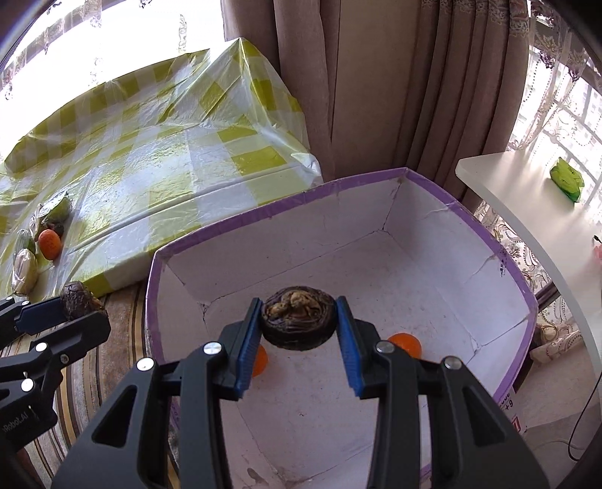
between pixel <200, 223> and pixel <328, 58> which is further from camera Pixel <328, 58>
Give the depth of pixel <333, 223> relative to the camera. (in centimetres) ~27.7 cm
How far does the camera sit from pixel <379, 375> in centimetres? ~6.7 cm
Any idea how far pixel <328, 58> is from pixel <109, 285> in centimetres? ~61.8 cm
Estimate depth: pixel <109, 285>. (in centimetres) ~16.8 cm
